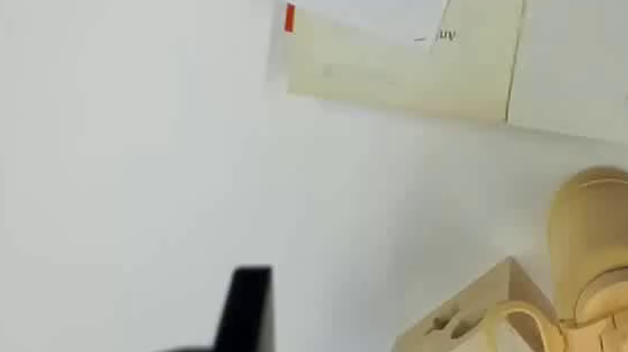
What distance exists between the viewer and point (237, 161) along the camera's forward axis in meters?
0.78

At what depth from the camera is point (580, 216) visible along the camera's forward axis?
24.17 inches

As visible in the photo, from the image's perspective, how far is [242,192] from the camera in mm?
783

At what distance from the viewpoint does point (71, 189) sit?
822 millimetres

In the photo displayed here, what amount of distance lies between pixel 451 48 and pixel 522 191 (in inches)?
5.85

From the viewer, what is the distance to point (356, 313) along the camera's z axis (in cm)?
79.0

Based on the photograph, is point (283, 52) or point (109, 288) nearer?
point (283, 52)

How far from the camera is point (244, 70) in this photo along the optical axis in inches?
29.53

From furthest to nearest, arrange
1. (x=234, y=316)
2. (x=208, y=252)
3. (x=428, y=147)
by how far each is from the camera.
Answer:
(x=208, y=252) → (x=428, y=147) → (x=234, y=316)

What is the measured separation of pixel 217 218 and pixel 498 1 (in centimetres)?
32.8

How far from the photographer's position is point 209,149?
2.555ft

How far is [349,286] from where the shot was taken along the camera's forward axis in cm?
78.5

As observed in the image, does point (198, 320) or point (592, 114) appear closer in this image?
point (592, 114)

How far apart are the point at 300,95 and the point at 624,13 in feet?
0.88

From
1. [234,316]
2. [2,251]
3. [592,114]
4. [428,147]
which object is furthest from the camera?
[2,251]

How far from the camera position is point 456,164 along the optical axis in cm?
73.3

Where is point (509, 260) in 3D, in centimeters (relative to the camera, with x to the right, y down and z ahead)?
(17.3, 7.5, 73.3)

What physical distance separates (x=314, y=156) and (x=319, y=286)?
0.422 ft

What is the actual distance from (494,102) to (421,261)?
0.17 metres

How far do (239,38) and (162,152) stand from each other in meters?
0.14

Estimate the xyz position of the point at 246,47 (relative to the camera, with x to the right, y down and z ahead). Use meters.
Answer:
(-0.059, -0.114, 0.743)

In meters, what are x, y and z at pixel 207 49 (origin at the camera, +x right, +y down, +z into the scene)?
(-0.095, -0.113, 0.752)

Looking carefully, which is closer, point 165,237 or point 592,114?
point 592,114
